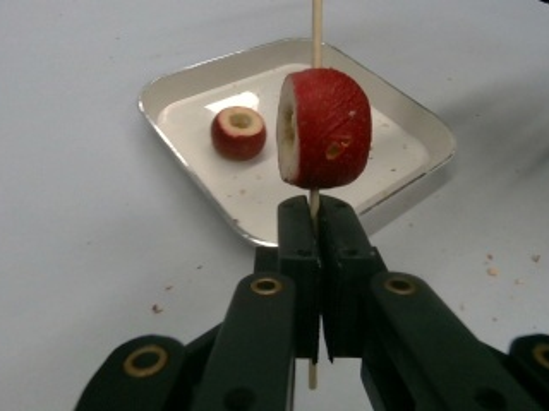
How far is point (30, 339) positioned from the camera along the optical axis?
14.4 cm

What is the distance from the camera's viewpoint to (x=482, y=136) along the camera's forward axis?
0.25 m

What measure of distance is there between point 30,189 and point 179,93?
0.10 metres

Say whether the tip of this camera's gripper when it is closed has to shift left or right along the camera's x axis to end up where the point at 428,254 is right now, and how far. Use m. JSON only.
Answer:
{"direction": "right", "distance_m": 0.068}

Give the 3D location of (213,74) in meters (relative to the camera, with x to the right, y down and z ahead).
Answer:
(-0.041, -0.088, 0.251)

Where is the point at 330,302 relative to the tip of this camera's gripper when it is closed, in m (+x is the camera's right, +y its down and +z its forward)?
(0.003, 0.013, -0.034)

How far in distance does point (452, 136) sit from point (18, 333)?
237 mm

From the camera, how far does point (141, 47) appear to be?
28.6 cm

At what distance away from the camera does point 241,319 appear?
62 millimetres

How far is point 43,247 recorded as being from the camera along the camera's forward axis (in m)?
0.17

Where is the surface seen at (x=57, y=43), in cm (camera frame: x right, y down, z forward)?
(-16.4, -12.2, 27.9)

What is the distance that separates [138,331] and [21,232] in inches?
3.10

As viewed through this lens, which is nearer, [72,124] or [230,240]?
[230,240]

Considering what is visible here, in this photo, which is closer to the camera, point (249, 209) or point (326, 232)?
point (326, 232)

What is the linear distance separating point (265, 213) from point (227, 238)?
0.02 metres

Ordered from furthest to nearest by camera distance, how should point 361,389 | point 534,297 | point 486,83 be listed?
point 486,83 → point 534,297 → point 361,389

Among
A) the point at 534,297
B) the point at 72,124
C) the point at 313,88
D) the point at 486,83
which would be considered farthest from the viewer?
the point at 486,83

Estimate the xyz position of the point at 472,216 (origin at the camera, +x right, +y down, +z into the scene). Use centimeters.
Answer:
(11.0, 0.6, 20.5)

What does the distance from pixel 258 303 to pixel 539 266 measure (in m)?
0.18

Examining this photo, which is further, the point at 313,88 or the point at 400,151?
the point at 400,151

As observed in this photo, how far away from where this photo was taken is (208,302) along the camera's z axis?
161 millimetres

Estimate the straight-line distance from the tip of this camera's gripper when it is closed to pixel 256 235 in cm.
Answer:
7.1

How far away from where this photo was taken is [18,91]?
0.785ft

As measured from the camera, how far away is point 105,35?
11.48 inches

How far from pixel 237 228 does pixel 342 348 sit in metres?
0.10

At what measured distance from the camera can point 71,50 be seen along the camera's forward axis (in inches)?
10.82

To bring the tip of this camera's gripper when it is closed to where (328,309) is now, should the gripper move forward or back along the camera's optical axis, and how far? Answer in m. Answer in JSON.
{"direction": "back", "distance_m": 0.033}
